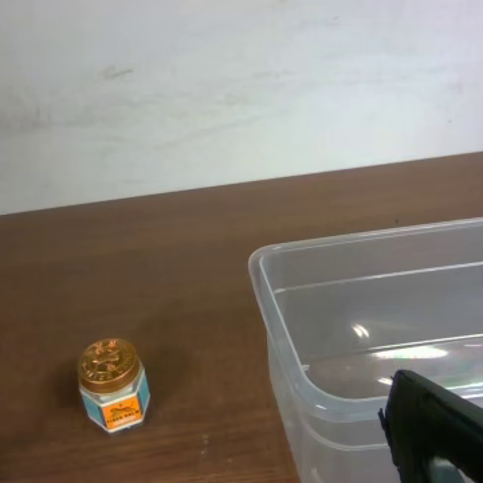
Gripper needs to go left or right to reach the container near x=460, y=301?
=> Right
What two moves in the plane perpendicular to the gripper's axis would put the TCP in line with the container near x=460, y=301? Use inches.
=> Right 8.5 inches, down 4.5 inches
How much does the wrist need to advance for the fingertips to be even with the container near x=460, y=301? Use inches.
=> Roughly 8.1 inches
